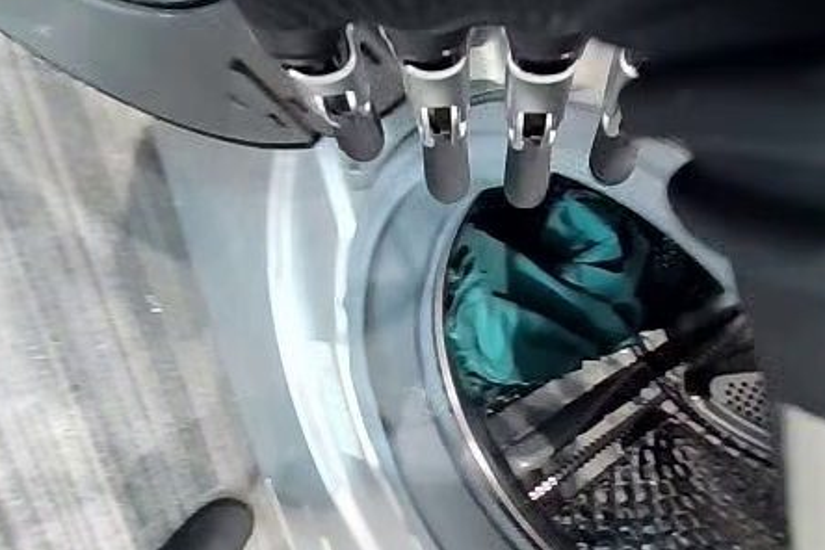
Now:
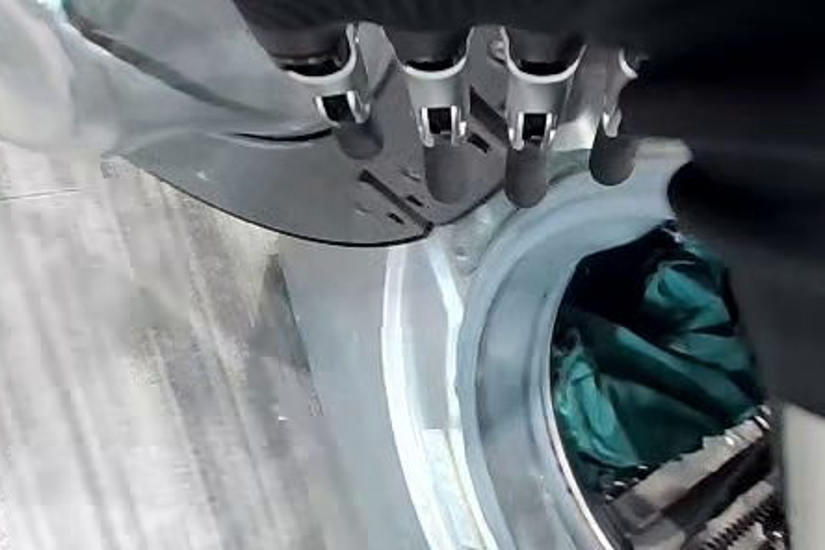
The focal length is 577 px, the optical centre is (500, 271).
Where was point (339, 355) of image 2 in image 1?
[221, 251]
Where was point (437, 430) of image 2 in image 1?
[323, 342]
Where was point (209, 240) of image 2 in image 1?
[64, 100]
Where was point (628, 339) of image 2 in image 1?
[524, 265]
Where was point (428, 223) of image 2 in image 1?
[314, 132]
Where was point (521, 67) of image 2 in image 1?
on the gripper
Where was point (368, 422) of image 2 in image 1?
[252, 323]
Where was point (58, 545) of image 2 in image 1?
out of view
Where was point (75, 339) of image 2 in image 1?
out of view
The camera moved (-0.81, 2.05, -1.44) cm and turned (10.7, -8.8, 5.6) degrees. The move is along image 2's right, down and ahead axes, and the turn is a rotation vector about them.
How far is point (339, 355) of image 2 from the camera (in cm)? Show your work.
In image 1: (221, 251)
Lens distortion: small
Without the rotation = (221, 251) rotated by (-10.7, 8.8, -5.6) degrees = (325, 380)
Parallax in y = 380 - 355 = 25 px
Pixels from centre = 380 - 271 = 109 px
Depth = (focal length × move down - pixels from centre × move ahead) / parallax = (577 × 2.05 - 109 × (-1.44)) / 25 = (1182.85 - (-156.96)) / 25 = 1339.81 / 25 = 53.6 cm
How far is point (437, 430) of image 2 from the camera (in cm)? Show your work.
In image 1: (323, 342)
Lens distortion: small
Without the rotation = (323, 342) rotated by (-10.7, 8.8, -5.6) degrees = (424, 464)
Parallax in y = 464 - 430 = 34 px
Pixels from centre = 464 - 271 = 193 px
Depth = (focal length × move down - pixels from centre × move ahead) / parallax = (577 × 2.05 - 193 × (-1.44)) / 34 = (1182.85 - (-277.92)) / 34 = 1460.77 / 34 = 43.0 cm
